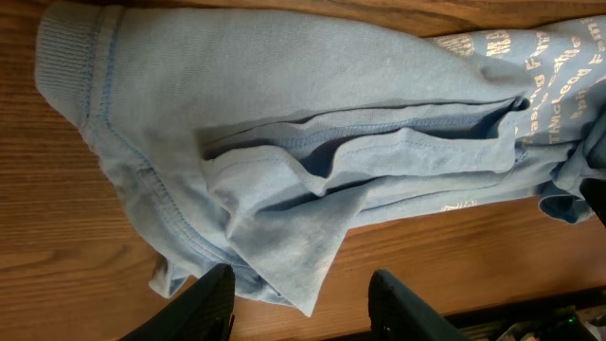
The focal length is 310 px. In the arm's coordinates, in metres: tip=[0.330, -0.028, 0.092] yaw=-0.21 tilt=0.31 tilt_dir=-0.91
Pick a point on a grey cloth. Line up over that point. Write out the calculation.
Grey cloth: pixel (285, 128)
Where the gripper would land: (268, 154)
Offset right in the image: about 0.010 m
Offset up in the image: about 0.007 m
Image right, in the arm's axes = (cos(yaw), sin(yaw)) = (cos(-0.21), sin(-0.21)) = (0.978, -0.208)
Image up, in the arm's axes = (-sin(yaw), cos(yaw)) = (0.208, 0.978)
Move = offset right * image right + offset up * image up = 0.010 * (0.978, -0.208) + 0.007 * (0.208, 0.978) = (0.011, 0.005) m
New position = tip + move = (0.330, -0.028) + (0.011, 0.005) = (0.341, -0.023) m
Distance to move = sqrt(0.011^2 + 0.005^2) = 0.012 m
Lined up already (within 0.02 m)? 0.012 < 0.02, so yes
